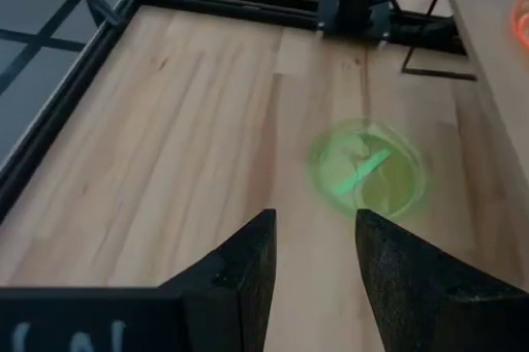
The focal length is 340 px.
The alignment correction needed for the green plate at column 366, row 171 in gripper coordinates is 8.5 cm to the right and 9.5 cm down.
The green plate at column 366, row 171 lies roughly 33.4 cm from the fingertips.
